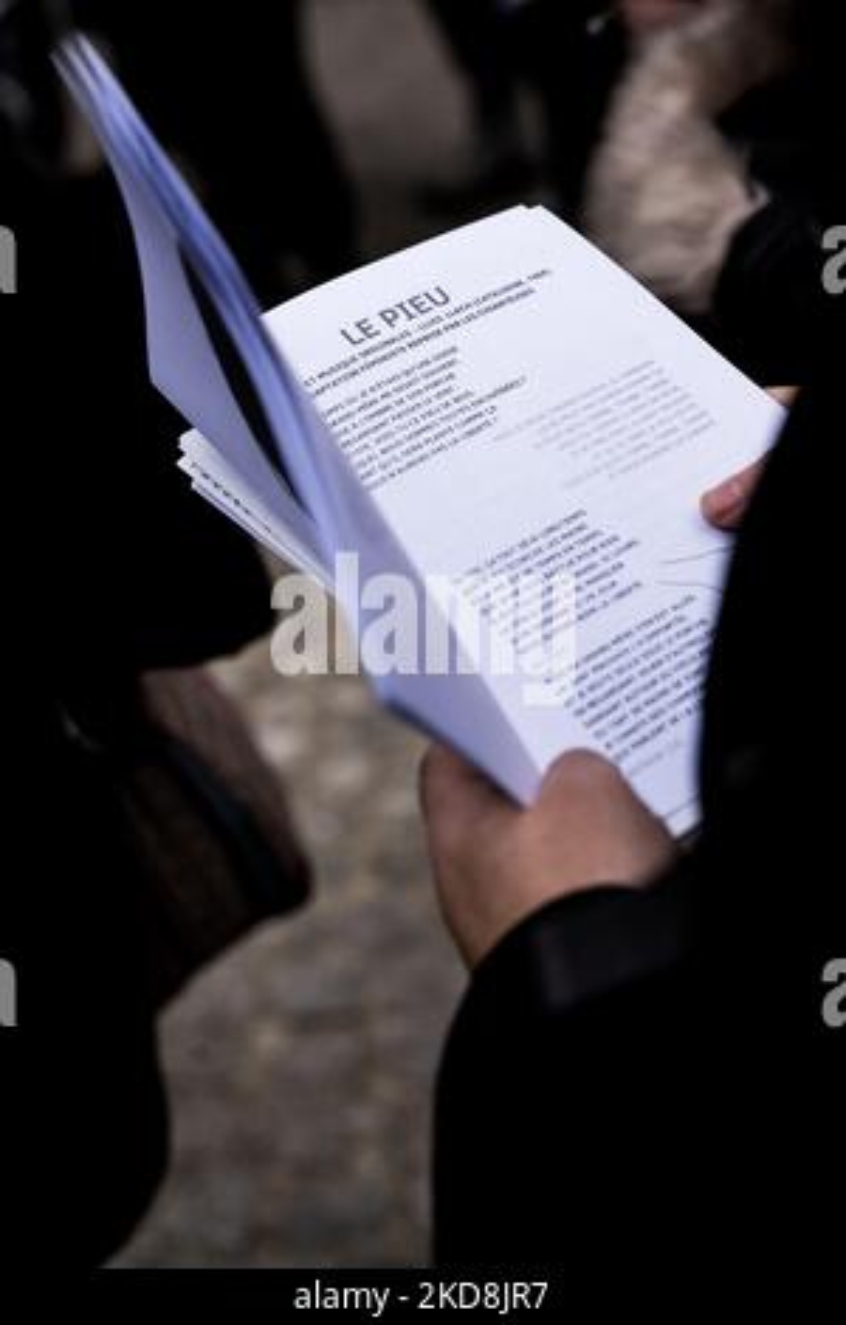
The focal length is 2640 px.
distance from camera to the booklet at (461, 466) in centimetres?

Roughly 75.3 cm

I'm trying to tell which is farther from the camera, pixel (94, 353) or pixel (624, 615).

Pixel (94, 353)

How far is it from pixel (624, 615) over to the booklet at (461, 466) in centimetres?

Roughly 6.5 cm

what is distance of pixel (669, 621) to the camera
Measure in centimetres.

Roughly 73.4 cm

